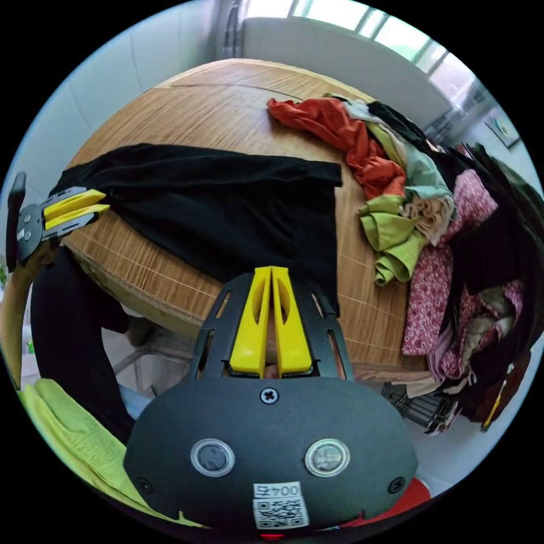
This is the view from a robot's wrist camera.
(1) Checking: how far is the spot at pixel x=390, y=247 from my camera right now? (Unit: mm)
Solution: 354 millimeters.
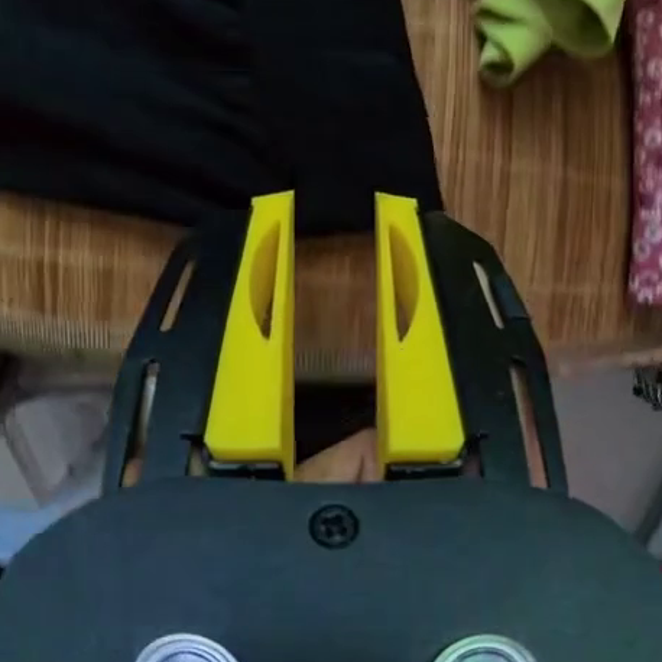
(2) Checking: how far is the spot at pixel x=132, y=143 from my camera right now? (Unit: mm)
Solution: 211 millimeters.
